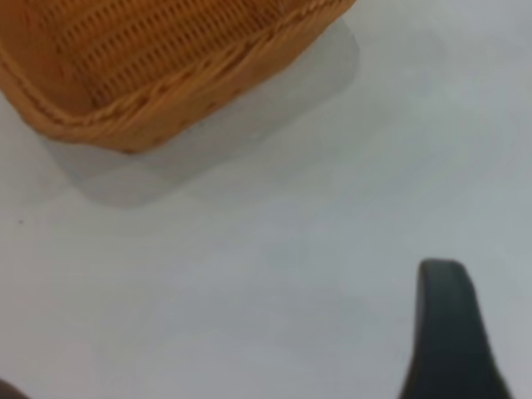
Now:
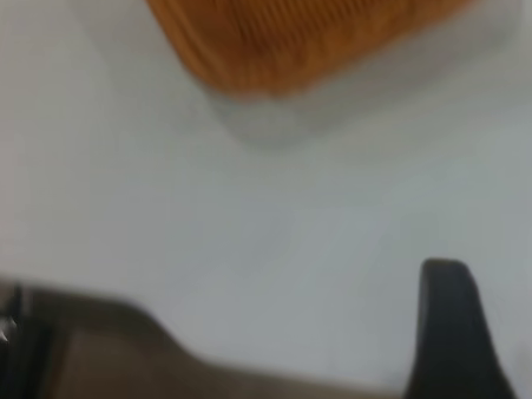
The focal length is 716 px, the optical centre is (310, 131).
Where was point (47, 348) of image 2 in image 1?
out of view
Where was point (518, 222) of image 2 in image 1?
[377, 248]
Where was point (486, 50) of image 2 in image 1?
[330, 95]
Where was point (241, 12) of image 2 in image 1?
[91, 80]
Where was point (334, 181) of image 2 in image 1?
[197, 231]
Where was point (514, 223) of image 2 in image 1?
[373, 250]
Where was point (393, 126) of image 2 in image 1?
[251, 173]
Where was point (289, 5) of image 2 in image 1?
[139, 69]
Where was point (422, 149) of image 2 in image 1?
[281, 191]
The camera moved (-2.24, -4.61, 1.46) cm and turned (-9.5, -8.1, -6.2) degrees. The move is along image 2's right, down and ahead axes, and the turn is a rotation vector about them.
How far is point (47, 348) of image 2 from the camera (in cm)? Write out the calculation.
Match in image 1: out of view, so can't triangulate
Depth by eye ≈ 125.7 cm
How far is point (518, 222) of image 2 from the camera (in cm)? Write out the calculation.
Match in image 1: (377, 248)
Lens distortion: small
Without the rotation = (377, 248) rotated by (9.5, 8.1, 6.2) degrees = (473, 142)
Shift in y = 142 - 222 = -80 px
Pixels from centre = 142 - 131 = 11 px
Depth = (focal length × move down - pixels from centre × move ahead) / shift = (716 × (-4.61) - 11 × 1.46) / (-80) = (-3300.76 - 16.06) / (-80) = -3316.82 / (-80) = 41.5 cm
